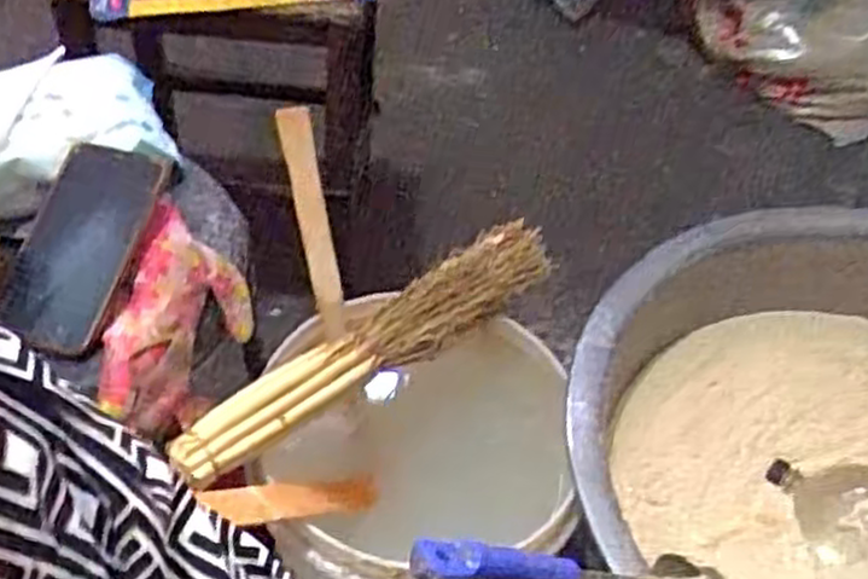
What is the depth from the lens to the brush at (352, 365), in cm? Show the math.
Opposite edges: (180, 471), (542, 239)
Physical size parallel to the image plane ≈ 32.2 cm
Size in pixels = √((542 - 180)² + (471 - 239)²) = 430 px
Focal length ≈ 910 px
Distance from the camera = focal length × physical size / size in pixels = 910 × 32.2 / 430 = 68.1 cm
